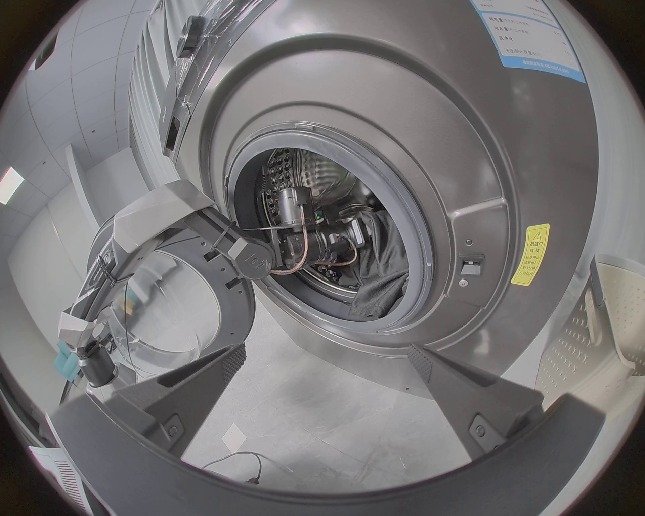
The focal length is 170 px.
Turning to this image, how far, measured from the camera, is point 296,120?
0.407ft

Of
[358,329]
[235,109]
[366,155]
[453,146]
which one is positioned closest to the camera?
[453,146]

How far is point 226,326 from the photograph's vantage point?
375mm

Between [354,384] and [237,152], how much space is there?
634 millimetres

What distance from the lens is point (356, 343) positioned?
12.84 inches

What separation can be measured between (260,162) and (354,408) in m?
0.628

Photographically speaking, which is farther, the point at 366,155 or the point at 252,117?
the point at 252,117

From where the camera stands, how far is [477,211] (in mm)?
92

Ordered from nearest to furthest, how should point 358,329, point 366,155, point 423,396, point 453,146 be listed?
point 453,146 < point 366,155 < point 358,329 < point 423,396

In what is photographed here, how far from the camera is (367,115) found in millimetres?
96

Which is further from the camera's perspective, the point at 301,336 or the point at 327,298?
the point at 301,336

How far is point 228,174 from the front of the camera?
21.5cm

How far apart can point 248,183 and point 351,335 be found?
0.324m

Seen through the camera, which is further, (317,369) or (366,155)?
(317,369)

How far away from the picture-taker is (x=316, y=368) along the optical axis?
0.562 m

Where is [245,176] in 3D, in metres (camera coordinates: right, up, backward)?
(-0.108, 0.114, -0.219)

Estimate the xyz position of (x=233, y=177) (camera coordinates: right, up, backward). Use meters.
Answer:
(-0.121, 0.110, -0.210)

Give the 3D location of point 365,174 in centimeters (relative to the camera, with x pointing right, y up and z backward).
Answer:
(3.3, 6.3, -12.3)

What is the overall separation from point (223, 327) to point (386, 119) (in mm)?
474

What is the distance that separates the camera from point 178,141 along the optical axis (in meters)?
0.225

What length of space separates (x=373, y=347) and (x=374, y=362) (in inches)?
3.24

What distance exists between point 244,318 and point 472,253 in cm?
44.5

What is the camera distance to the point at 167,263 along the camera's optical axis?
0.919 feet
